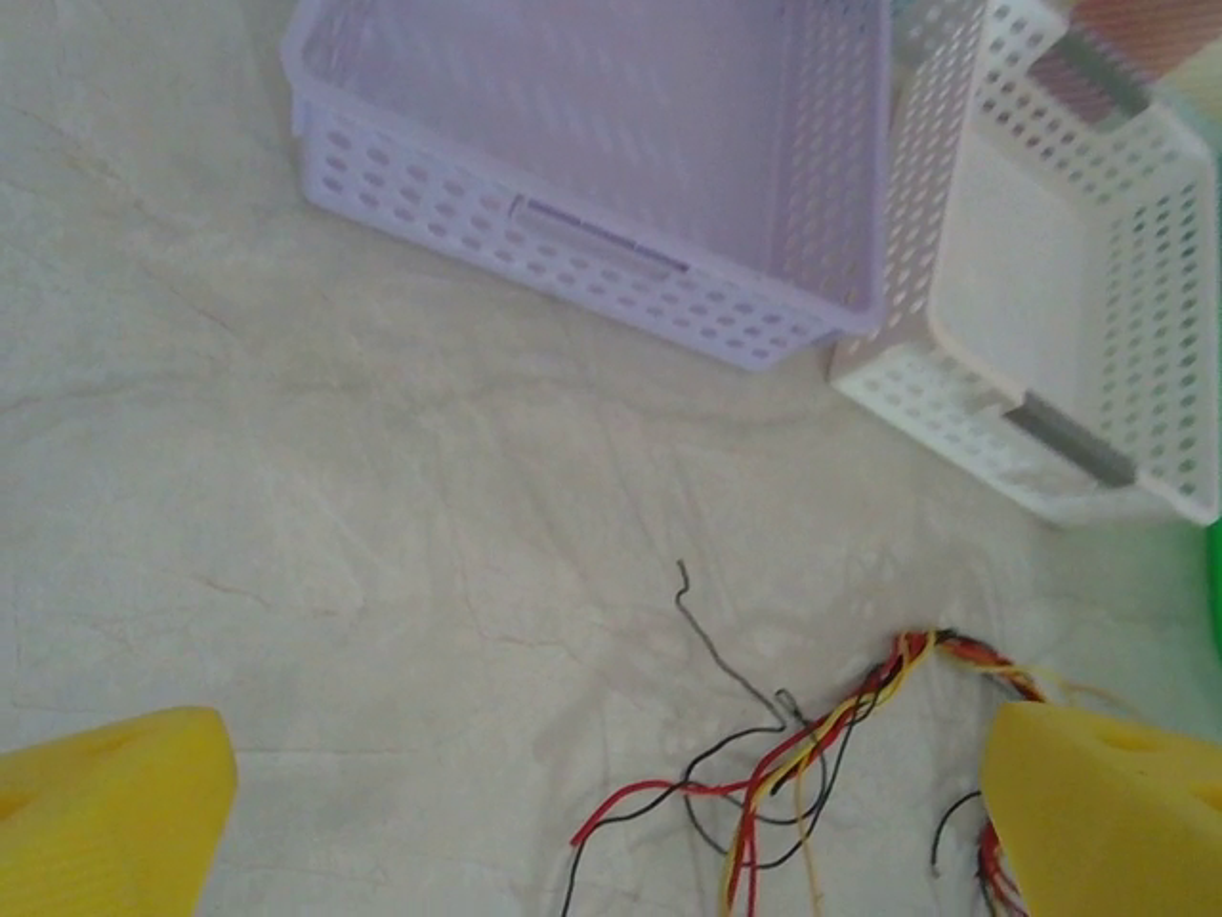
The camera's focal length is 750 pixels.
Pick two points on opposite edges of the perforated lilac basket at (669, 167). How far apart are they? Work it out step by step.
Physical size ≈ 25.8 cm
Edge pixels: (304, 185), (884, 185)
Apparent size = 884 − 304 = 580 px
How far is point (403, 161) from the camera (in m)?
0.276
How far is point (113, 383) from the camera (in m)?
0.271
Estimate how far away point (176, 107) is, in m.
0.309
